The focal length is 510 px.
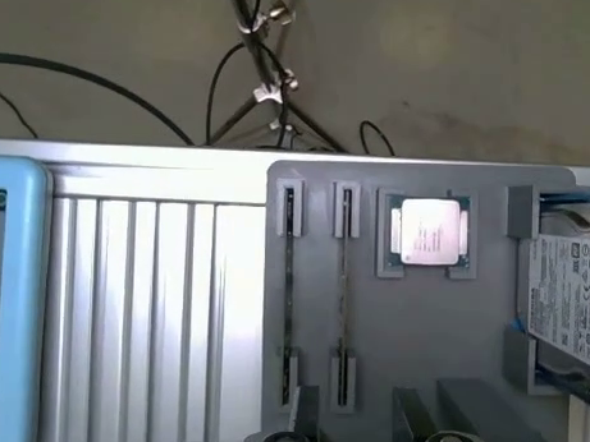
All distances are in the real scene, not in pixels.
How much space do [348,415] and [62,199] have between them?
0.787ft

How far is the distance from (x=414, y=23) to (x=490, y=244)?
990mm

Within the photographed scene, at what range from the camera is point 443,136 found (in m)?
1.178

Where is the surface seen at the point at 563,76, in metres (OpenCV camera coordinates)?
(0.648, -0.351, 1.176)

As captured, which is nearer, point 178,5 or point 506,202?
point 506,202

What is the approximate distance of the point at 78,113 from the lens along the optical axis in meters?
1.188

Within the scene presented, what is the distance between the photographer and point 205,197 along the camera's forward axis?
13.47 inches

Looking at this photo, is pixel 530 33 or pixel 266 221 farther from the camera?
pixel 530 33

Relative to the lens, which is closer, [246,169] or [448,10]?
[246,169]

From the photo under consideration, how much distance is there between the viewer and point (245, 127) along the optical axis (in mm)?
1118

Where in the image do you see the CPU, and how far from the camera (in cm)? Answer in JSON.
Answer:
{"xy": [428, 231], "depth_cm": 32.0}

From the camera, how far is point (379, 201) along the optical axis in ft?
1.065

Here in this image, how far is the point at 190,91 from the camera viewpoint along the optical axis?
118.4 centimetres

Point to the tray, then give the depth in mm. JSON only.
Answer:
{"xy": [417, 335], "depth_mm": 334}

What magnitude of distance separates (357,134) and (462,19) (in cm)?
37.9

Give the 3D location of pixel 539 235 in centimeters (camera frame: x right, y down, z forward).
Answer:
(14.7, 0.9, 29.6)

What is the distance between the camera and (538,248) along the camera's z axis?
297 millimetres

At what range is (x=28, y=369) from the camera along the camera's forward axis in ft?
1.027

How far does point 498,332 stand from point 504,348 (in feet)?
0.035
